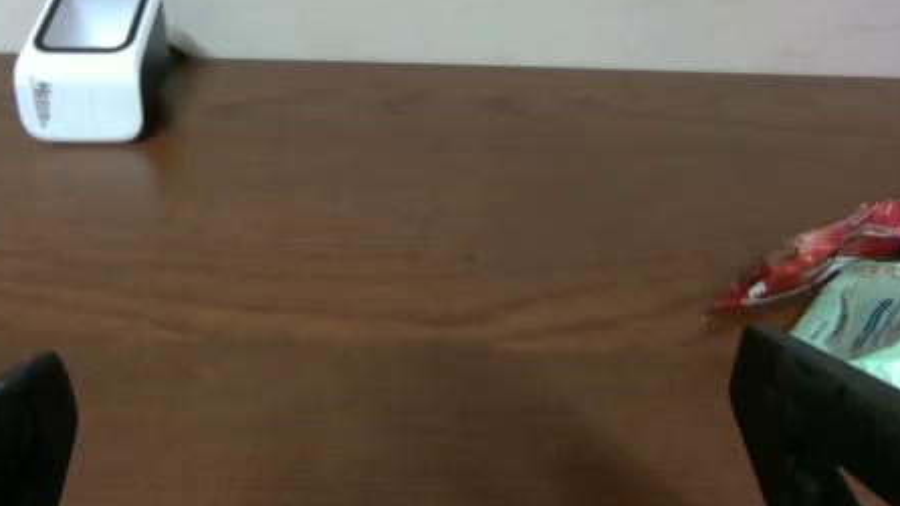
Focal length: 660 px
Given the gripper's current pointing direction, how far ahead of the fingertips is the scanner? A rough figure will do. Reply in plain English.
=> Projected onto the approach axis, the distance from the fingertips to the scanner comes to 367 millimetres.
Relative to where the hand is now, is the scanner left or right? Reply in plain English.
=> To bring the tool in line with the scanner, nudge it left.
